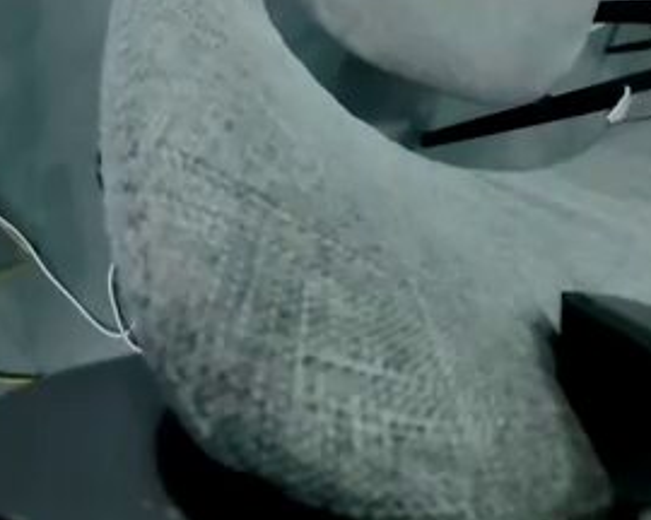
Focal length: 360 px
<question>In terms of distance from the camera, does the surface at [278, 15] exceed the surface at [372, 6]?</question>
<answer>yes</answer>
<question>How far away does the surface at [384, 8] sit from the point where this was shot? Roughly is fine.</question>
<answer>It's roughly 12 inches from the lens.</answer>
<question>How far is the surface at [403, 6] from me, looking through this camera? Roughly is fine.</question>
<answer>Roughly 12 inches from the viewpoint.</answer>
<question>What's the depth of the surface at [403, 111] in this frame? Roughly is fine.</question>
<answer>Roughly 30 inches.</answer>
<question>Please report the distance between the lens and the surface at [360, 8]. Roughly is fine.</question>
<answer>I'd estimate 12 inches.</answer>
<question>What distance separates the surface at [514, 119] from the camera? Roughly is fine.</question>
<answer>19 inches from the camera.</answer>
